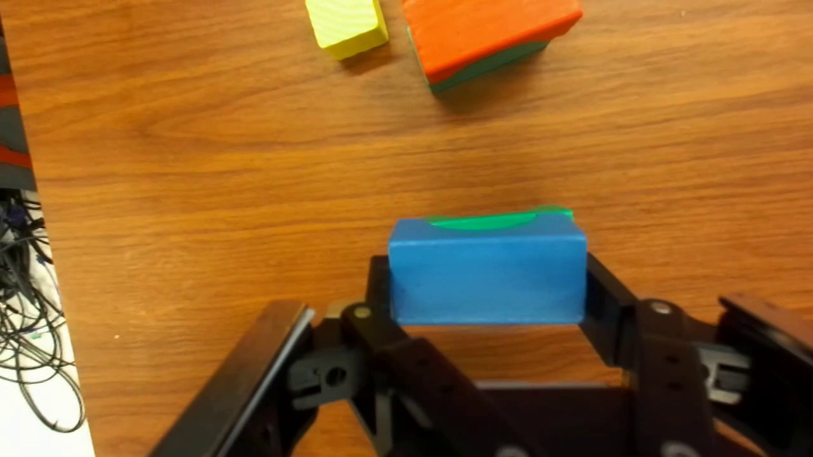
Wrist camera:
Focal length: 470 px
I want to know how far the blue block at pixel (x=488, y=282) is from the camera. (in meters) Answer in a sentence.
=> The range from the camera to the blue block at pixel (x=488, y=282) is 0.150 meters.
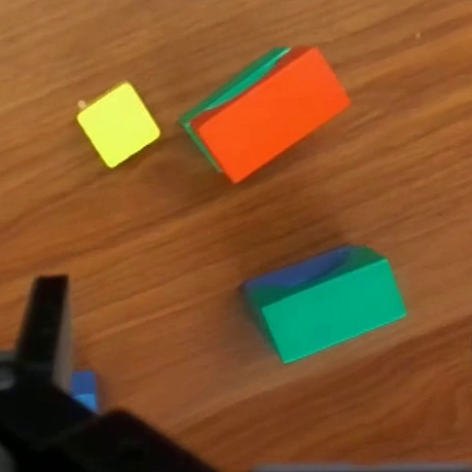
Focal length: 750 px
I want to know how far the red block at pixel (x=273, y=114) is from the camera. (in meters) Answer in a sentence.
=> The range from the camera to the red block at pixel (x=273, y=114) is 0.324 meters.
